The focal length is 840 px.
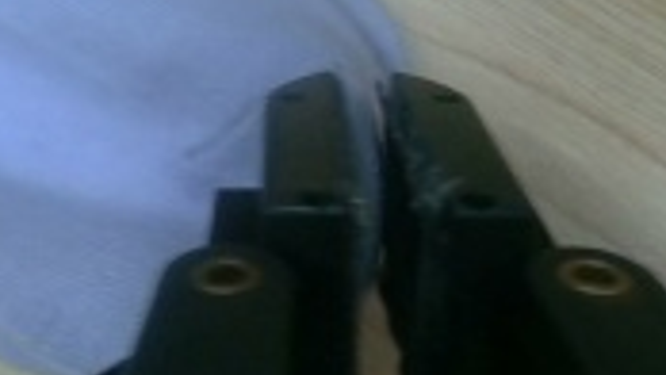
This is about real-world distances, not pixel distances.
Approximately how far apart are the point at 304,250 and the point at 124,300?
3.8cm

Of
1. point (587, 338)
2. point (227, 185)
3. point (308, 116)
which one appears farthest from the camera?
point (227, 185)

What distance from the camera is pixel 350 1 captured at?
13.3 centimetres

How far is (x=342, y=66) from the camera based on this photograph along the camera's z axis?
4.32 inches

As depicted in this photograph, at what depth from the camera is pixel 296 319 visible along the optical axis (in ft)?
0.257

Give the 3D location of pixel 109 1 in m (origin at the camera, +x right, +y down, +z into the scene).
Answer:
(-0.033, -0.027, 0.119)

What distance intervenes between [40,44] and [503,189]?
73mm

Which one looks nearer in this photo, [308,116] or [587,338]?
[587,338]

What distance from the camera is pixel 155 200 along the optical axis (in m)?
0.110

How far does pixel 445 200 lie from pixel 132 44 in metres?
0.059

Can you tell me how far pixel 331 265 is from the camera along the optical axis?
78 millimetres

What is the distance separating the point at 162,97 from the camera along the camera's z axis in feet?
0.374

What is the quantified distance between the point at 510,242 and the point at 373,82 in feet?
0.133

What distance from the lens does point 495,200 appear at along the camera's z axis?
78mm

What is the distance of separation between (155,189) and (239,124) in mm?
14

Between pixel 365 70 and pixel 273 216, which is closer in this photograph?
pixel 273 216

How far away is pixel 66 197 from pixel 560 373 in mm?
71

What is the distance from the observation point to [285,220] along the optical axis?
0.075 metres

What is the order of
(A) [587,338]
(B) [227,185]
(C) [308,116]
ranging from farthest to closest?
(B) [227,185] > (C) [308,116] > (A) [587,338]

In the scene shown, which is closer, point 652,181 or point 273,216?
point 273,216

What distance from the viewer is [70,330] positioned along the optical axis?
0.104m

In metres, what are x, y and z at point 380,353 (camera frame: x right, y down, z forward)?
(0.006, 0.020, 0.104)

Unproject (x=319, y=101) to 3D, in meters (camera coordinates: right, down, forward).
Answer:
(-0.002, -0.010, 0.093)
